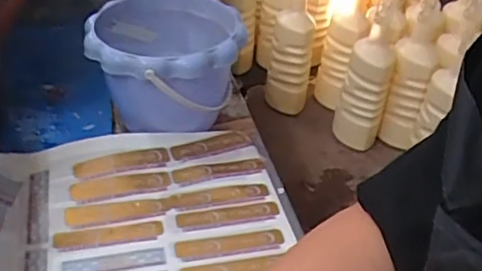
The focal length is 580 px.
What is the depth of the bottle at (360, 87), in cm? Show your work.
Endpoints: (388, 5), (349, 147)
True size ≈ 26.8 cm
Apparent size = √((388 − 349)² + (147 − 5)²) = 147 px
Distance from the camera = focal length × true size / apparent size = 580 × 26.8 / 147 = 105.7 cm
